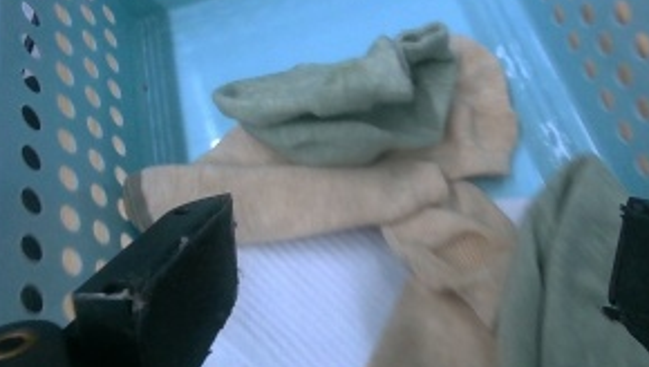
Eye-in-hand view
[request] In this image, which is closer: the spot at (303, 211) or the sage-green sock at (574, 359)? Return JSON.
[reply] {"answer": "sage-green sock at (574, 359)"}
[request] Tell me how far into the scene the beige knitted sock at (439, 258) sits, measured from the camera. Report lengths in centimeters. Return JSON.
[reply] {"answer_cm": 15.5}
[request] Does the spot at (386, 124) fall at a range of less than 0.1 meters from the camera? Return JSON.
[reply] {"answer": false}
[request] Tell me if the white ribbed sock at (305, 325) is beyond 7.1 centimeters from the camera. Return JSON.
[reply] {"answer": true}
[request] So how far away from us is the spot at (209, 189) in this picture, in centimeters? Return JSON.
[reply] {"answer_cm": 18.1}
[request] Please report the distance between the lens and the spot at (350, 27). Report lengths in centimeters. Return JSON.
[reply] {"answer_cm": 24.3}
